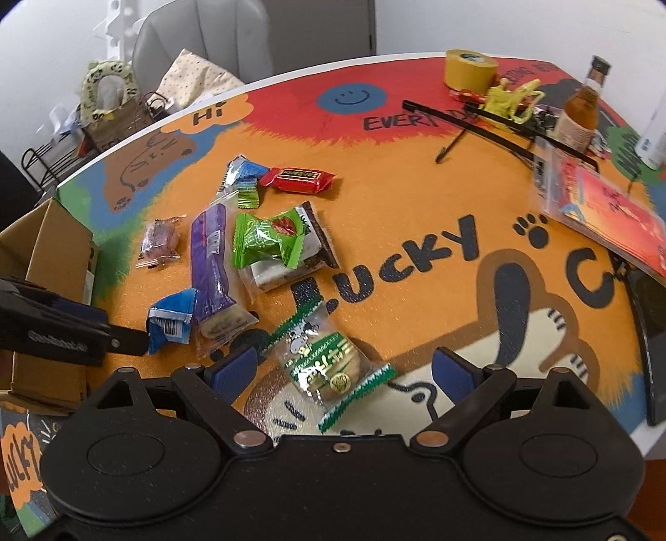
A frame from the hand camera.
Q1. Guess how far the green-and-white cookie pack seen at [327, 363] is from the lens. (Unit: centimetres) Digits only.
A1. 19.9

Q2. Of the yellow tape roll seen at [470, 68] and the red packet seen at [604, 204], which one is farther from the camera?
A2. yellow tape roll

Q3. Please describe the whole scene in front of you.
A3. A colourful table printed with cartoon animals and lettering fills most of the view, with wrapped snacks scattered near its middle. Toward the right are a bottle, tape, a black stand-like object and a clear pouch, while a cardboard box sits at the left. A grey chair is behind the table, and my black gripper is in the foreground.

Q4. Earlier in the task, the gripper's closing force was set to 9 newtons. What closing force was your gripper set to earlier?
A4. My gripper's closing force was set to 9 newtons.

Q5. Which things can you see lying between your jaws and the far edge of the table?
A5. I can see several wrapped snacks, a roll of tape, a small bottle, a folded black stand or tripod and a clear plastic pouch.

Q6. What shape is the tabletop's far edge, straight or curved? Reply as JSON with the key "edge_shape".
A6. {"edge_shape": "curved"}

